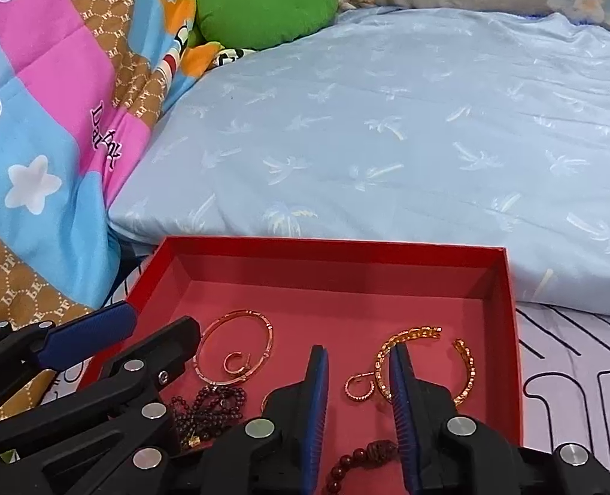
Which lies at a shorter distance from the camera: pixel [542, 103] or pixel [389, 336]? pixel [389, 336]
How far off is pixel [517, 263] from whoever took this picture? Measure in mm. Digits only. 201
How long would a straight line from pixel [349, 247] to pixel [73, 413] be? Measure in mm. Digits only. 180
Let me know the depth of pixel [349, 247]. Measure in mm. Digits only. 226
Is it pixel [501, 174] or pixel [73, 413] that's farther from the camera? pixel [501, 174]
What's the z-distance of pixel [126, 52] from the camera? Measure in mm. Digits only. 452
